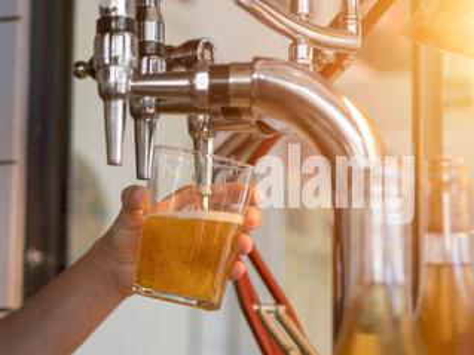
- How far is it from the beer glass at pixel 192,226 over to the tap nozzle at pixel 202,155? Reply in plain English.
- roughly 0.070 m
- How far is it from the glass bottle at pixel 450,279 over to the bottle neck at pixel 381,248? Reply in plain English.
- roughly 0.149 m
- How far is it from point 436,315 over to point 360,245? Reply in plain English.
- roughly 0.160 m
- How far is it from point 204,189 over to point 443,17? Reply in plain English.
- roughly 0.287 m
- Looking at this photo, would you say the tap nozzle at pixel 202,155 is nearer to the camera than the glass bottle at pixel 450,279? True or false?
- False.
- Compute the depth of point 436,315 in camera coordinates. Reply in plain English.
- It's 1.027 m away.
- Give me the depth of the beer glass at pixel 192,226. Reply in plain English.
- Looks like 1.175 m.
